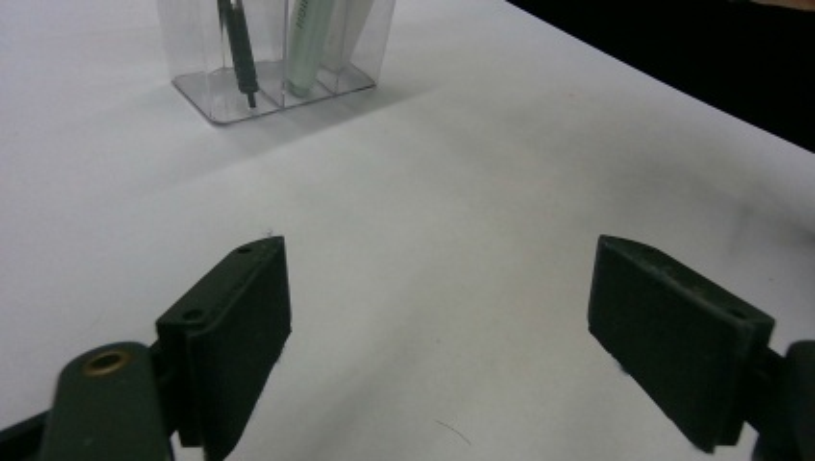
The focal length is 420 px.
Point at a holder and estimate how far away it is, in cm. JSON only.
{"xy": [216, 95], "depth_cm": 22.0}
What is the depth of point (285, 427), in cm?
13.7
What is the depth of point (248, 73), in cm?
22.4
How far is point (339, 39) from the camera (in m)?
0.251
